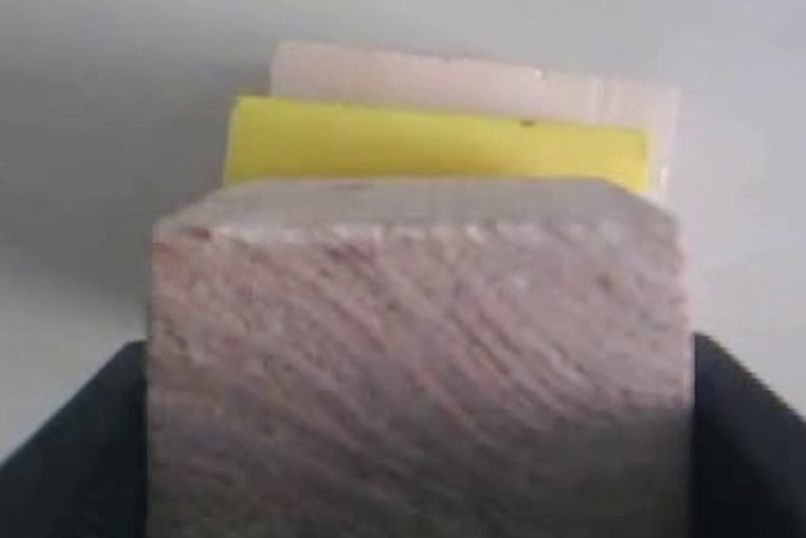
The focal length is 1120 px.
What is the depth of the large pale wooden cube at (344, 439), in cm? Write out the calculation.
Real span ≈ 4.5 cm
Endpoints: (150, 439), (689, 439)
Span in the image = 689 - 150 = 539 px
Depth = focal length * real span / span in the image = 1120 * 4.5 / 539 = 9.4 cm
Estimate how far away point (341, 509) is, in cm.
8.3
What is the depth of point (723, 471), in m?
0.091
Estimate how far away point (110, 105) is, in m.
0.310
